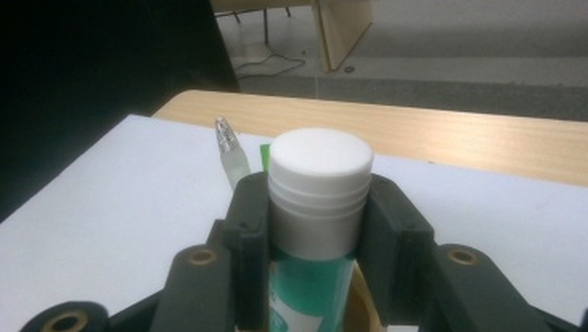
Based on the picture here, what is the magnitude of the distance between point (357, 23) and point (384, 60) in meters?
0.306

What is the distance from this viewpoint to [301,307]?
97 millimetres

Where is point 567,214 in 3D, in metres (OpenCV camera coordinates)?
(0.176, 0.031, 0.228)

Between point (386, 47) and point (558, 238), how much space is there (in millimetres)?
1820

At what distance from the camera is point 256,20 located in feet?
8.448

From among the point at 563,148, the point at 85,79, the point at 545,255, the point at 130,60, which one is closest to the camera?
the point at 545,255

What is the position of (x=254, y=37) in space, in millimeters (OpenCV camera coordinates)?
(-266, -857, 2346)

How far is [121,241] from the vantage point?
0.985ft

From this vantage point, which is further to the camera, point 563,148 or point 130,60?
point 130,60

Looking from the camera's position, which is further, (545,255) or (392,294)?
(545,255)

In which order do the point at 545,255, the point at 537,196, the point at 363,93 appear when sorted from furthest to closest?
the point at 363,93 > the point at 537,196 > the point at 545,255

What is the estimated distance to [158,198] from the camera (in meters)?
0.332

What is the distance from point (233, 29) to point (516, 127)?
8.188 feet

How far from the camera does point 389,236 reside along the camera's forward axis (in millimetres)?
77

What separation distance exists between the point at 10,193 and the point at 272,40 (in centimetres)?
179.6

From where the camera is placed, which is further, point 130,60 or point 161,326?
point 130,60

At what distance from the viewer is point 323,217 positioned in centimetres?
8.4

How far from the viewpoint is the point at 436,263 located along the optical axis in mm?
69

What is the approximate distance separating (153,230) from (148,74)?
879 millimetres

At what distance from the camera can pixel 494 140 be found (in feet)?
1.038

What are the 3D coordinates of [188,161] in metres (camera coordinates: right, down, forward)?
(-0.112, -0.005, 0.365)

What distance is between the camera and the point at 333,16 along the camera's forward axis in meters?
1.671

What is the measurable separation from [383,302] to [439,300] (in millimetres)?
17
